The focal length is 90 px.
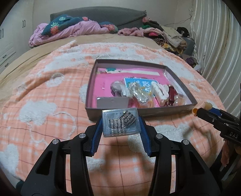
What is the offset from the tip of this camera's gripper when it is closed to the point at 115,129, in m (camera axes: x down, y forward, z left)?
(0.002, -0.033, 0.005)

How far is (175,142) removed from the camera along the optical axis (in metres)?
0.067

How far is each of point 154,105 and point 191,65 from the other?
5.119 ft

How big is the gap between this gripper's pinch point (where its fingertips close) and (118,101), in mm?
58

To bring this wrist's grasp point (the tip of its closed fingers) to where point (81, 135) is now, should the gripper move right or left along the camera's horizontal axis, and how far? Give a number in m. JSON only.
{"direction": "left", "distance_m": 0.034}

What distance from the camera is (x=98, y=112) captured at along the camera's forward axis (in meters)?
0.164

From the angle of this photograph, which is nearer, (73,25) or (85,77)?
(85,77)

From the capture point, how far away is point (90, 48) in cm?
52.8

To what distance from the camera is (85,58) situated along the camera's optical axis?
387mm

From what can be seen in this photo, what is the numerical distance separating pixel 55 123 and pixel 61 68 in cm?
21.0

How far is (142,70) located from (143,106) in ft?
0.685

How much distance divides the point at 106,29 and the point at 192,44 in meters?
1.683

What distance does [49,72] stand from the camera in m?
0.252

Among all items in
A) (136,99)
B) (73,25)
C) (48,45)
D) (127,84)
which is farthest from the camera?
(73,25)

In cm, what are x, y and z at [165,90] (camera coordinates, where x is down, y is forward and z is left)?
(-1.4, 23.9, -12.7)

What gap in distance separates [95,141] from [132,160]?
0.343ft

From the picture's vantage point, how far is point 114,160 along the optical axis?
5.23 inches

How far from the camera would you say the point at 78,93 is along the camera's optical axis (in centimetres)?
23.4

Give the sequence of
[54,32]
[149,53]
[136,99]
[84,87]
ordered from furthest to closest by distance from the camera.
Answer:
[54,32]
[149,53]
[84,87]
[136,99]

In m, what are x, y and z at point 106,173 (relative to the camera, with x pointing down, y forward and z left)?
(0.130, 0.115, 0.023)

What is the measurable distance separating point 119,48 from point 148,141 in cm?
63.5

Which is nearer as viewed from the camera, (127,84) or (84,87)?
(84,87)

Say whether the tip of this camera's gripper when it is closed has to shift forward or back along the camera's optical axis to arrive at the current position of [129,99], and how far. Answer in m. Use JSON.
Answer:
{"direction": "forward", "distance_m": 0.072}

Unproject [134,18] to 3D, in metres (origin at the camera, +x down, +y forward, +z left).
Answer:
(-1.646, 1.443, -0.310)

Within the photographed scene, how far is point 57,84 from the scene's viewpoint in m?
0.247

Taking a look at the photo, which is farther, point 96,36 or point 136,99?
point 96,36

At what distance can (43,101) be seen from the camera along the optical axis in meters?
0.196
